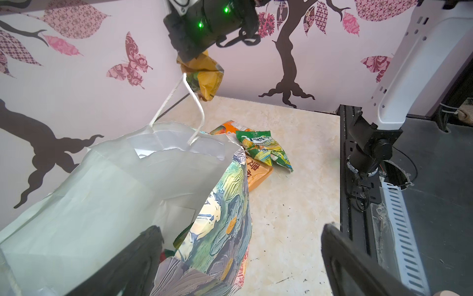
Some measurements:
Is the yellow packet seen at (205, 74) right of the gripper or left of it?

Left.

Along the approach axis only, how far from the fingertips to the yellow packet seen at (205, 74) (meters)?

0.324 m.

